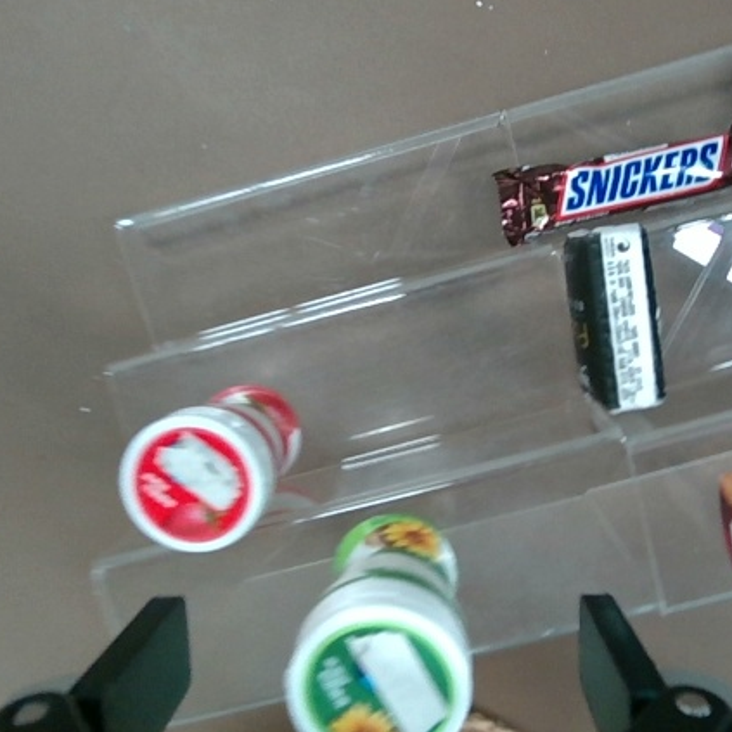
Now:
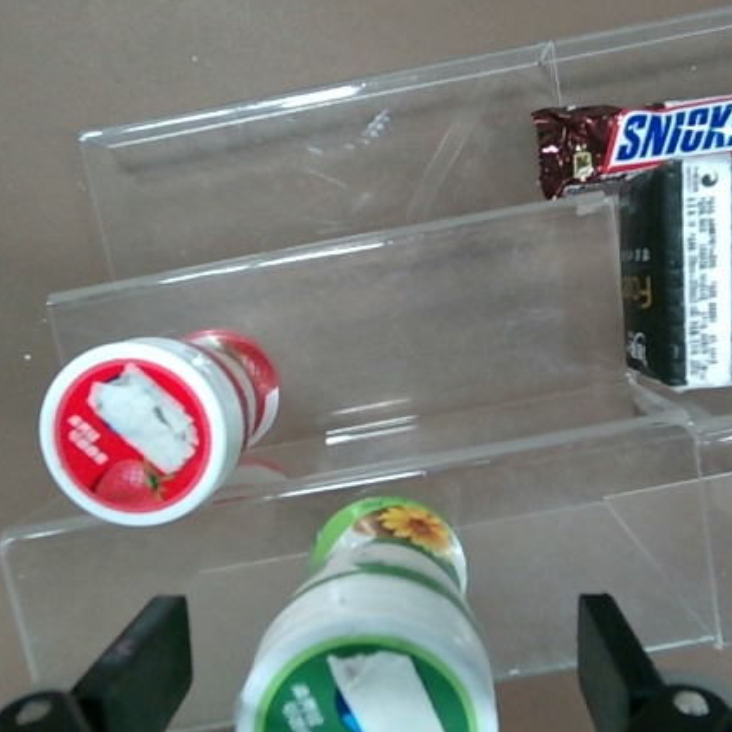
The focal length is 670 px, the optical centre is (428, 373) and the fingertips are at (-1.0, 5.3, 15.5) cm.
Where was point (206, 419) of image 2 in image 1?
[247, 468]
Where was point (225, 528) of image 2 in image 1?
[267, 546]
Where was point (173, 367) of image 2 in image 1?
[218, 431]
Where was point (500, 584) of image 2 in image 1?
[485, 574]
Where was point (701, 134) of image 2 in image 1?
[636, 182]
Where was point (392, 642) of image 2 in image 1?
[390, 625]
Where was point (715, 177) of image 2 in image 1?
[628, 244]
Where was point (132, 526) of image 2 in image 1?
[198, 552]
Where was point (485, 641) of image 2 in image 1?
[467, 620]
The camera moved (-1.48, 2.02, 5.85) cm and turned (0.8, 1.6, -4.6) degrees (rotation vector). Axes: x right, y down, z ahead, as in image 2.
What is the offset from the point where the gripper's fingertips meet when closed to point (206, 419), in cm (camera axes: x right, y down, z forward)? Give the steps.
Match in image 1: (247, 468)
Lens distortion: small
With the camera's turn undone = (247, 468) rotated by (-0.8, -1.6, 4.6) degrees = (219, 463)
Parallax in y = 463 - 419 = 44 px
Pixels from centre = 463 - 373 = 90 px
Depth = (focal length * move down - pixels from centre * move ahead) / parallax = (670 * 2.02 - 90 * 5.85) / 44 = (1353.4 - 526.5) / 44 = 826.9 / 44 = 18.8 cm
Right of the camera = (x - centre x) * depth / focal length = (206 - 428) * 18.8 / 670 = -6.2 cm
Down from the camera = (y - centre y) * depth / focal length = (419 - 373) * 18.8 / 670 = 1.3 cm
From the fingertips = (right, down, depth) - fingertips = (-6.2, 1.3, 18.8) - (-1.0, 5.3, 15.5) = (-5.2, -4.0, 3.3) cm
Between the fingers? no
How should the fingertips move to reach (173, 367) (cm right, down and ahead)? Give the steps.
Match in image 1: (218, 431)
Lens distortion: small
With the camera's turn undone = (218, 431) rotated by (-0.8, -1.6, 4.6) degrees = (193, 423)
Parallax in y = 423 - 367 = 56 px
Pixels from centre = 423 - 373 = 50 px
Depth = (focal length * move down - pixels from centre * move ahead) / parallax = (670 * 2.02 - 50 * 5.85) / 56 = (1353.4 - 292.5) / 56 = 1060.9 / 56 = 18.9 cm
Right of the camera = (x - centre x) * depth / focal length = (173 - 428) * 18.9 / 670 = -7.2 cm
Down from the camera = (y - centre y) * depth / focal length = (367 - 373) * 18.9 / 670 = -0.2 cm
From the fingertips = (right, down, depth) - fingertips = (-7.2, -0.2, 18.9) - (-1.0, 5.3, 15.5) = (-6.2, -5.5, 3.4) cm
Between the fingers? no
